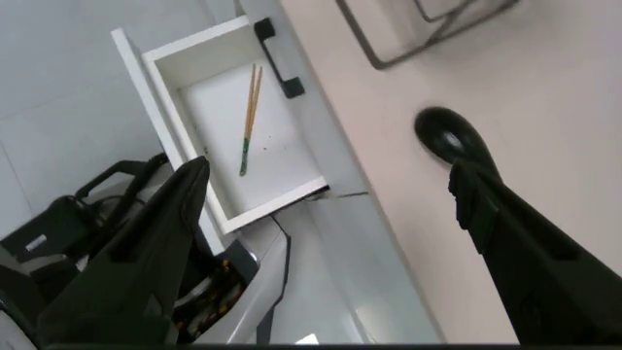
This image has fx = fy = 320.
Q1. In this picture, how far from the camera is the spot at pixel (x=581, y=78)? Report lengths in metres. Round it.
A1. 0.26

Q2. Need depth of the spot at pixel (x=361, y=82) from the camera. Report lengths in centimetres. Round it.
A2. 23

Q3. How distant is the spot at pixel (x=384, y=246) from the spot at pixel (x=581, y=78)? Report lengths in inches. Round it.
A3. 9

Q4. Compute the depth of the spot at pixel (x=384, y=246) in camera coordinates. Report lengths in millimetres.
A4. 315

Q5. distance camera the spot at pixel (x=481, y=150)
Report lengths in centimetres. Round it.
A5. 22

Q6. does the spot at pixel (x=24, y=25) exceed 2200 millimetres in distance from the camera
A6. nope

